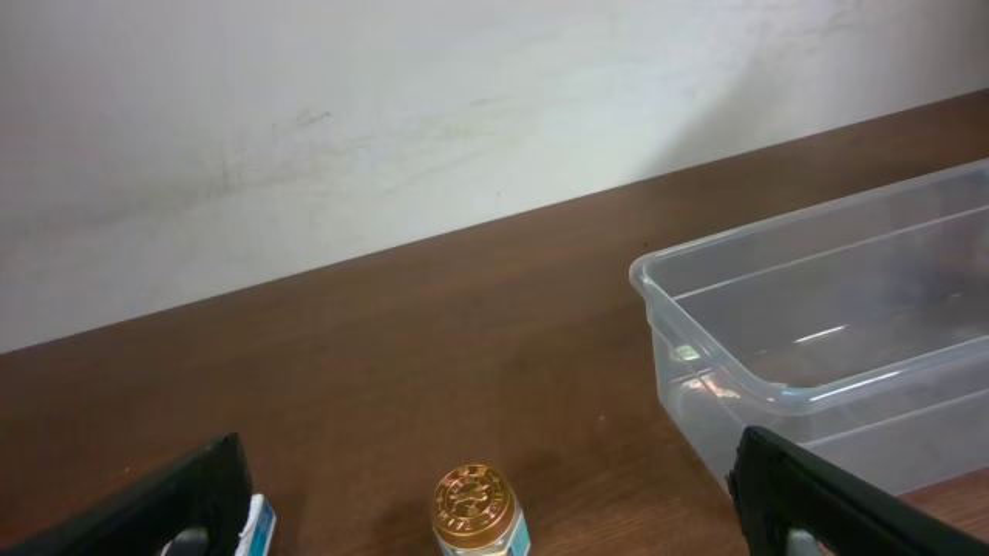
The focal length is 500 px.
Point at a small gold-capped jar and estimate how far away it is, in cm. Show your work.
Location: (479, 522)
Edge pixels: (431, 510), (521, 510)
Span in pixels = 521 - 431 = 90 px
True span ≈ 4.1 cm
Distance = focal length * true span / span in pixels = 500 * 4.1 / 90 = 22.8 cm
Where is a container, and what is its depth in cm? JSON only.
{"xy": [819, 308], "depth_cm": 33.8}
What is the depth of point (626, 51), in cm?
58.3
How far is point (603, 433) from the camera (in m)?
0.31
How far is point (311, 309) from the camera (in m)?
0.52
